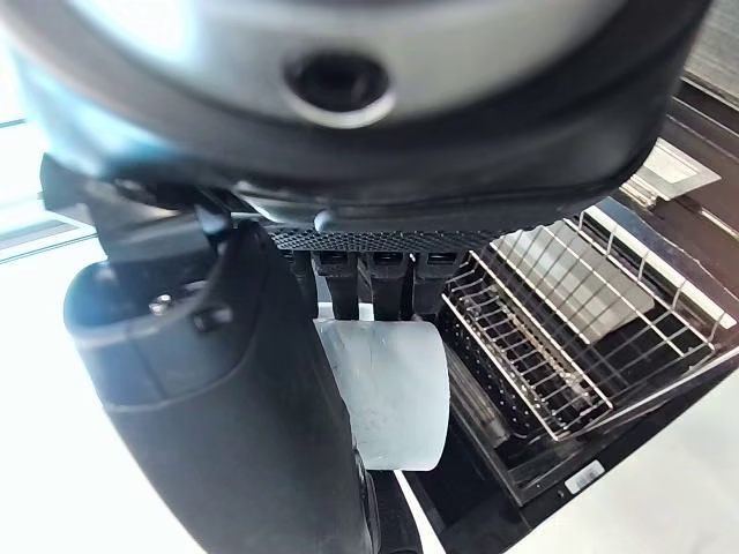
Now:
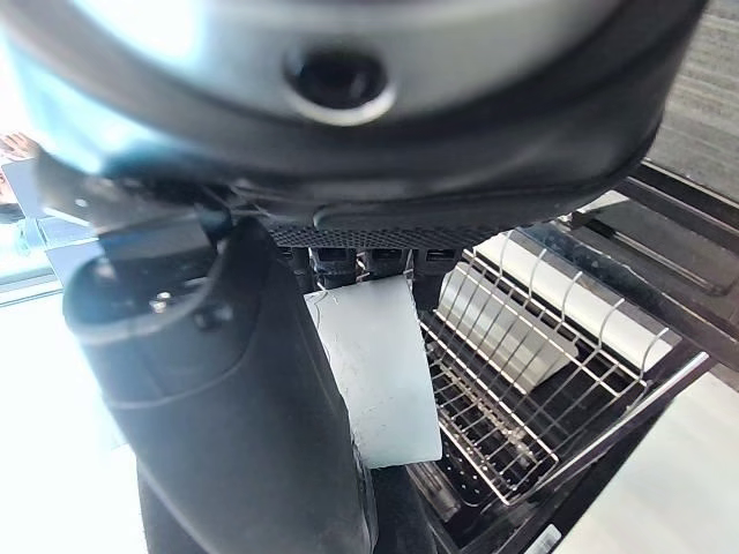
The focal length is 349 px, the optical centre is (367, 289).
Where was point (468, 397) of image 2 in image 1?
[531, 343]
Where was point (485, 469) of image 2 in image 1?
[538, 406]
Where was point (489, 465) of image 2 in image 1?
[542, 403]
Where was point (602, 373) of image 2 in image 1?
[671, 333]
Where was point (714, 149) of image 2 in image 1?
out of view
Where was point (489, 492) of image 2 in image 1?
[538, 426]
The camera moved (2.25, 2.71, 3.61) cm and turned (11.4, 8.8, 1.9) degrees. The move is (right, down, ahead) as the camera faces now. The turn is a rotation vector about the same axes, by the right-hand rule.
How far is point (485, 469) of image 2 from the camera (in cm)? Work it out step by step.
Same point in image 1: (538, 406)
Lens distortion: small
Without the rotation = (538, 406) rotated by (-11.4, -8.8, -1.9) degrees = (492, 474)
Disparity in x = 492 - 485 = 7 px, too small to triangulate
Depth ≈ 42.0 cm
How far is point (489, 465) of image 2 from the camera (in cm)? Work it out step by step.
Same point in image 1: (542, 403)
Lens distortion: small
Without the rotation = (542, 403) rotated by (-11.4, -8.8, -1.9) degrees = (496, 470)
Disparity in x = 496 - 489 = 7 px, too small to triangulate
Depth ≈ 42.4 cm
